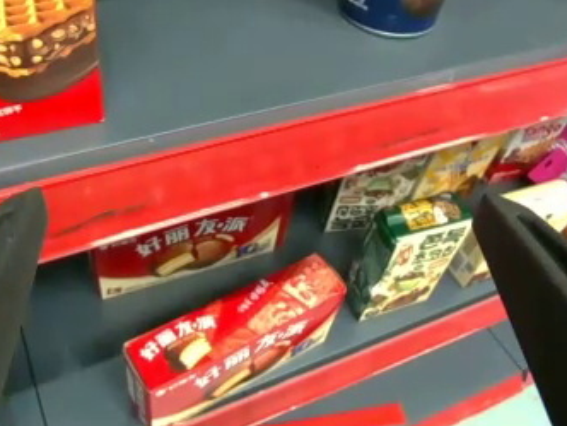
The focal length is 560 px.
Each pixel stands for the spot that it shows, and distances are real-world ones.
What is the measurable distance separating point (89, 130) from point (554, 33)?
27.8 cm

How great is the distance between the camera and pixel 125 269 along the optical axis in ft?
1.90

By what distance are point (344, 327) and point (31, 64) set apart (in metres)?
0.46

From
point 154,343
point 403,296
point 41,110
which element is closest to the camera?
point 41,110

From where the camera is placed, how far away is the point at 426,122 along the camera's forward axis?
1.059ft

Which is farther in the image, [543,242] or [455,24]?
[455,24]

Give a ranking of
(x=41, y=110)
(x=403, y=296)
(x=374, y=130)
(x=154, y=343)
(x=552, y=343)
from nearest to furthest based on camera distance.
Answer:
(x=552, y=343) → (x=41, y=110) → (x=374, y=130) → (x=154, y=343) → (x=403, y=296)

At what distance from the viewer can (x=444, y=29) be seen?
33.6 centimetres

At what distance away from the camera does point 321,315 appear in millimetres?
536

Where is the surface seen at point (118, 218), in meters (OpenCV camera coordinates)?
(-0.078, 0.003, 0.257)

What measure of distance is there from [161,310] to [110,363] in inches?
3.15

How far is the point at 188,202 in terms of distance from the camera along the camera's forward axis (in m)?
0.27

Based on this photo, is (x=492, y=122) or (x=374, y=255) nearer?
(x=492, y=122)

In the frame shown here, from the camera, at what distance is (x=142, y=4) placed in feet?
1.03

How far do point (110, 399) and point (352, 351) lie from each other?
0.25 meters

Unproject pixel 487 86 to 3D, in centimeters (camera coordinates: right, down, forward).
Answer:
(11.4, -7.1, 33.2)

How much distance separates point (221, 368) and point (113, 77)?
0.29 meters

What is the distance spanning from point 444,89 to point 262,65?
102mm

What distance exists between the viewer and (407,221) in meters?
0.55

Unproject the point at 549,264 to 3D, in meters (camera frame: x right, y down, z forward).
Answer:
(0.047, 0.009, 0.105)

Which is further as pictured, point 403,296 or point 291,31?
point 403,296

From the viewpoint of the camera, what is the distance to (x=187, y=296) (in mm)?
621

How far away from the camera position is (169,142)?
0.826 feet
